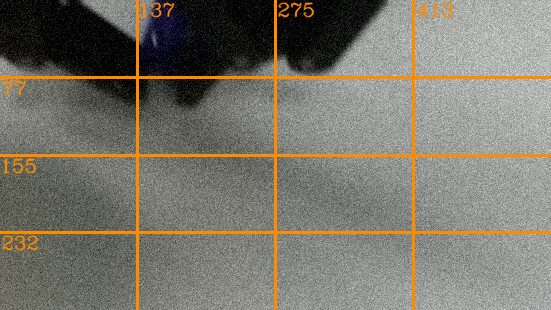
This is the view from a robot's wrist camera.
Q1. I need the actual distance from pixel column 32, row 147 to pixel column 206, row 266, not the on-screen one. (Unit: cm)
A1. 7.3

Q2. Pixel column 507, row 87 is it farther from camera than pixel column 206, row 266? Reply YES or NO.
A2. YES

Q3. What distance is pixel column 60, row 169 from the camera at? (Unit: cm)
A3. 14.2

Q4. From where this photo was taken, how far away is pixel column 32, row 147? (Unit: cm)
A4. 14.4

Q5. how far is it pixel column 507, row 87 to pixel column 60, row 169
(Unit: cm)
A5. 17.9

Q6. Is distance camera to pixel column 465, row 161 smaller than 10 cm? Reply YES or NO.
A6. NO

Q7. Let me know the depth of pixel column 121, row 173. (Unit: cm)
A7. 14.4

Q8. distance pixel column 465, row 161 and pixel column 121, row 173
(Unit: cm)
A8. 12.5

